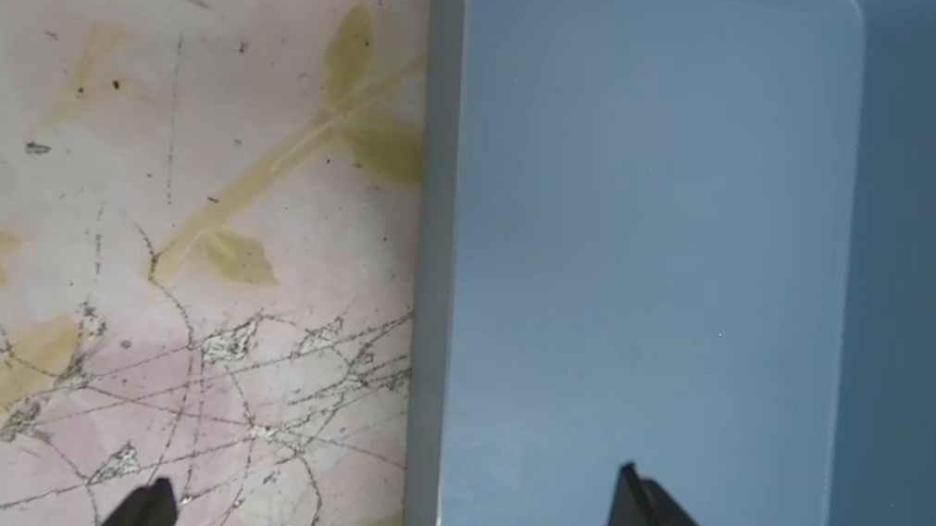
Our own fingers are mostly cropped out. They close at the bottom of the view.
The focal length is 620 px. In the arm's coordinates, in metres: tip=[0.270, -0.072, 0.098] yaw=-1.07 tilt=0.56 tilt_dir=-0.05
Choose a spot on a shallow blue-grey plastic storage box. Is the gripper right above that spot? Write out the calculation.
Shallow blue-grey plastic storage box: pixel (718, 87)
Going straight down, the gripper lands at: (308, 365)
Error right in the image ~ 0.135 m
Error up in the image ~ 0.076 m
Image right, in the arm's axes = (cos(yaw), sin(yaw)) = (cos(-1.07), sin(-1.07)) = (0.480, -0.877)
Image up, in the arm's axes = (-sin(yaw), cos(yaw)) = (0.877, 0.480)
Move = error right * image right + error up * image up = 0.135 * (0.480, -0.877) + 0.076 * (0.877, 0.480) = (0.131, -0.082) m
New position = tip + move = (0.270, -0.072) + (0.131, -0.082) = (0.401, -0.154) m
Distance to move = sqrt(0.131**2 + (-0.082)**2) = 0.155 m
Lined up (within 0.02 m)? 0.155 >= 0.02, so no
